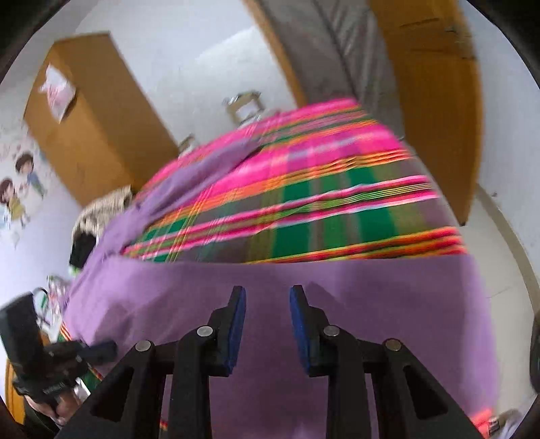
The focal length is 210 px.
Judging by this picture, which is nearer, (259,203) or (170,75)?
(259,203)

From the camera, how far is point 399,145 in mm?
223

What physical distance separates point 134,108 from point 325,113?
4.431 feet

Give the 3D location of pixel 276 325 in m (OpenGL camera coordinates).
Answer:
(0.006, -0.062, -0.136)

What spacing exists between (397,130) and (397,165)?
1716mm

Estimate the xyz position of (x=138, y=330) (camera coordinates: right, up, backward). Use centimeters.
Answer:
(-15.1, -10.8, -18.9)

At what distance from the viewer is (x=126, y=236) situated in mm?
371

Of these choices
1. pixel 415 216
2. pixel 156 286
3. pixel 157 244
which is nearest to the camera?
pixel 415 216

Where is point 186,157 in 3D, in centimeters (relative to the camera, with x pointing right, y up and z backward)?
(-29.1, 28.6, -66.3)

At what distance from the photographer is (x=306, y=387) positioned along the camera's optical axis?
0.326 feet

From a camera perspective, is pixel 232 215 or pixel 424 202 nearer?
pixel 424 202

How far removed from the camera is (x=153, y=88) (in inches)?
41.98

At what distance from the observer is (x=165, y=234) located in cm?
31.9

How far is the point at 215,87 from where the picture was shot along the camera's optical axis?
109.5 cm

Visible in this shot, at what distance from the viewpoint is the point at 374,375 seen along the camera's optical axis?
0.06 m

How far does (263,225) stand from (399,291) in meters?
0.15

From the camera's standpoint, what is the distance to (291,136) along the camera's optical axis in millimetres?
381

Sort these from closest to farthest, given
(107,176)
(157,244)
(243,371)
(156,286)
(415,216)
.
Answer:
(243,371)
(415,216)
(156,286)
(157,244)
(107,176)

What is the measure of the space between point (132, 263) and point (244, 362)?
27.0cm

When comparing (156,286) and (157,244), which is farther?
(157,244)

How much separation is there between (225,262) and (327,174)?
0.523 ft

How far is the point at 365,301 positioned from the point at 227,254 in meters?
0.15

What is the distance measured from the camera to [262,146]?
0.41 m
